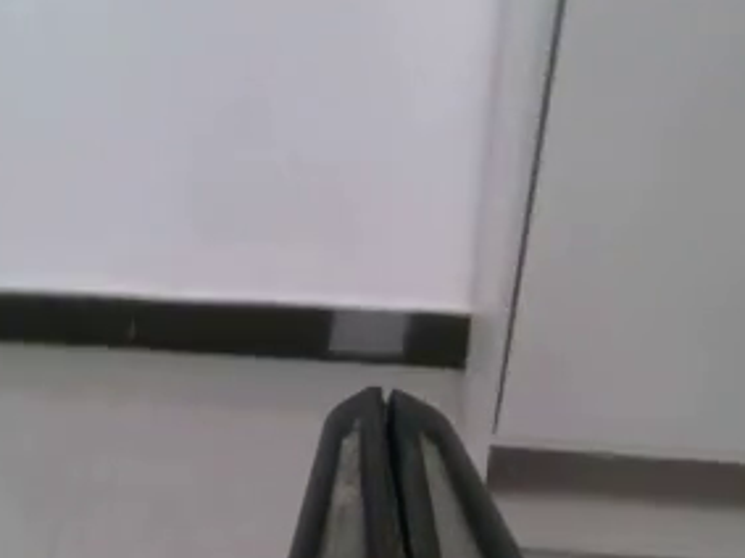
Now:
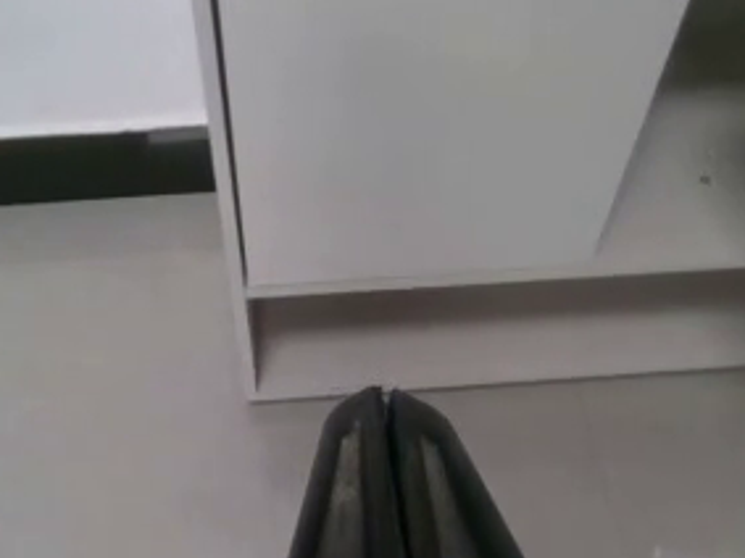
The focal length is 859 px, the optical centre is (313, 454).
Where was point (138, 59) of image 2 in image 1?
[410, 250]
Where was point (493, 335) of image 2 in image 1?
[702, 516]
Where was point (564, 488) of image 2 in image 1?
out of view
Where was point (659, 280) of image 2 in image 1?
out of view
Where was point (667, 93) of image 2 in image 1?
out of view
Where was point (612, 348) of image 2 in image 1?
out of view
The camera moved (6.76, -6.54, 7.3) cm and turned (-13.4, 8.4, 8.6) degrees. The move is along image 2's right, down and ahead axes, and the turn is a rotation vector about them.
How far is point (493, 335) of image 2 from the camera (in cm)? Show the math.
Same point in image 1: (702, 516)
Lens distortion: small
With the camera's turn undone = (702, 516) rotated by (13.4, -8.4, -8.6) degrees = (554, 268)
Parallax in y = 268 − 335 = -67 px
Pixels from centre = 268 − 454 = -186 px
Depth = (focal length × move down − pixels from centre × move ahead) / parallax = (859 × (-6.54) − (-186) × 7.3) / (-67) = (-5617.86 − (-1357.8)) / (-67) = -4260.06 / (-67) = 63.6 cm
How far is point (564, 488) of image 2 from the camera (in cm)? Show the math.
Same point in image 1: out of view, so can't triangulate
Estimated depth ≈ 59.7 cm
